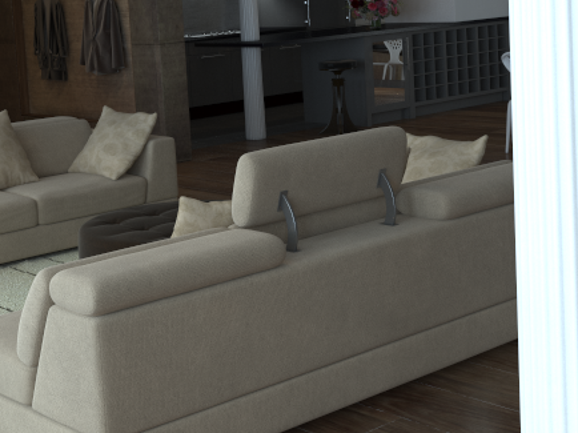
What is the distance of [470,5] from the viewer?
12.5 m

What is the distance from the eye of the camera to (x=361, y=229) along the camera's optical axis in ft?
14.4

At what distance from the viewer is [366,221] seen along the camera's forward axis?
454 cm

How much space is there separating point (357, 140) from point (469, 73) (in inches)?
346

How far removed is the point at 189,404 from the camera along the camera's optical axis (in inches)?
145

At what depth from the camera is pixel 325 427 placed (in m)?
4.13

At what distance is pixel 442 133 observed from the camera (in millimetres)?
10899

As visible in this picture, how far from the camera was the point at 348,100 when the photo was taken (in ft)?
38.7

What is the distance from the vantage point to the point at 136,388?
11.6ft

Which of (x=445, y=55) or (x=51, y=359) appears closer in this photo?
(x=51, y=359)

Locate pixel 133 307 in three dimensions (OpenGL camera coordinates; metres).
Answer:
(-0.46, -0.27, -3.52)

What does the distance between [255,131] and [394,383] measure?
7026mm

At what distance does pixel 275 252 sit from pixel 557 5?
2.33 meters

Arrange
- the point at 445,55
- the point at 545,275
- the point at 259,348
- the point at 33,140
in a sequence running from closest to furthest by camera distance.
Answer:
the point at 545,275 → the point at 259,348 → the point at 33,140 → the point at 445,55

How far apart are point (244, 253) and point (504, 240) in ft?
4.37

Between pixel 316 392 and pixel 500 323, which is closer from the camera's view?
pixel 316 392

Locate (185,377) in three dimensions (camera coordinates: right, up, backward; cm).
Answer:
(-32, -49, -365)

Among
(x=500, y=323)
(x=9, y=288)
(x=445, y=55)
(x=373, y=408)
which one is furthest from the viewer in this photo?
(x=445, y=55)

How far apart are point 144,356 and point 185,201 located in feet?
2.36

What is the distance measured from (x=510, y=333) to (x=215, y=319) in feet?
5.01

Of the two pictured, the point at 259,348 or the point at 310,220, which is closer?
the point at 259,348

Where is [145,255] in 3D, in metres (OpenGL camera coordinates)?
(-0.45, -0.12, -3.68)

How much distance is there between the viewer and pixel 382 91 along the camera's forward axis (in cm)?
1176
